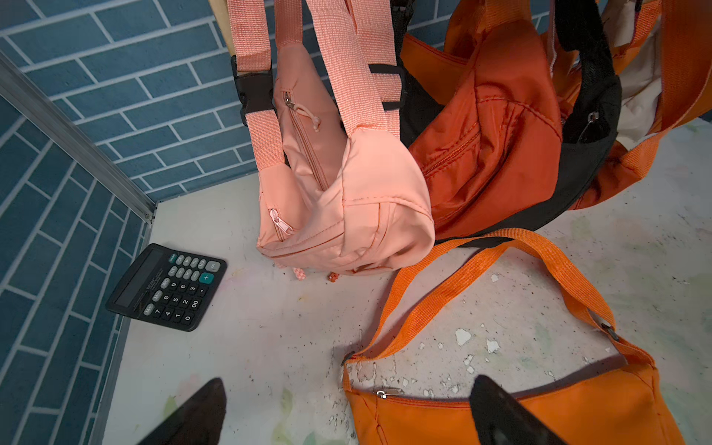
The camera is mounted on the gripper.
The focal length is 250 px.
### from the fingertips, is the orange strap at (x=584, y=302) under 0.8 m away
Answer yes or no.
Yes

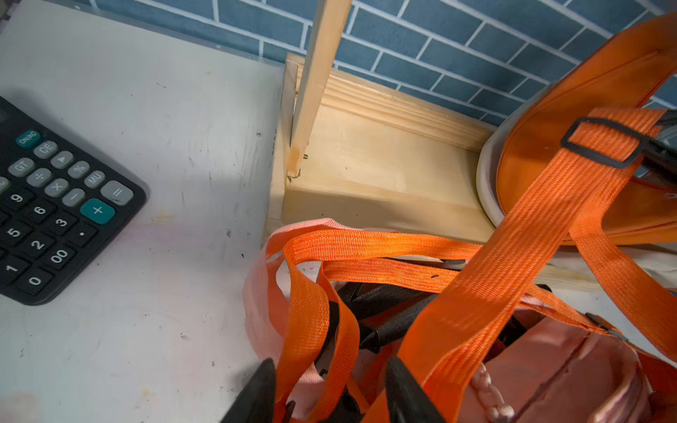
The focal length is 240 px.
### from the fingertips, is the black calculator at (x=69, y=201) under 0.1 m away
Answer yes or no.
No

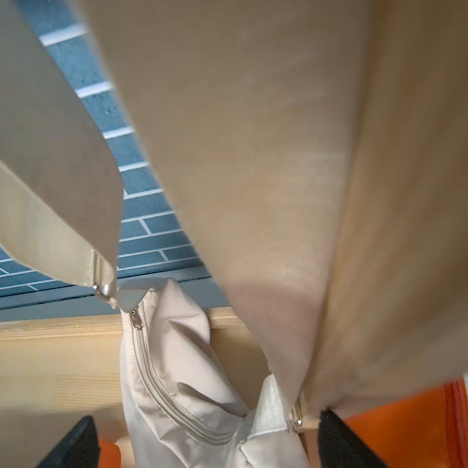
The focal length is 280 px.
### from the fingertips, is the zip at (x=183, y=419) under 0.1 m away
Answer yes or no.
No

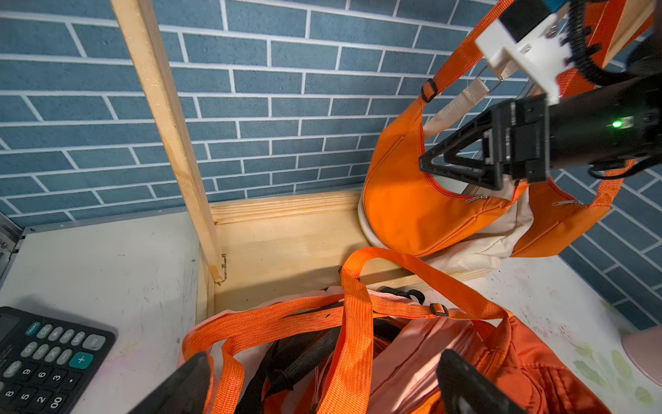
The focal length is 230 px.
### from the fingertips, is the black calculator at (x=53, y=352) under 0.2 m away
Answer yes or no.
No

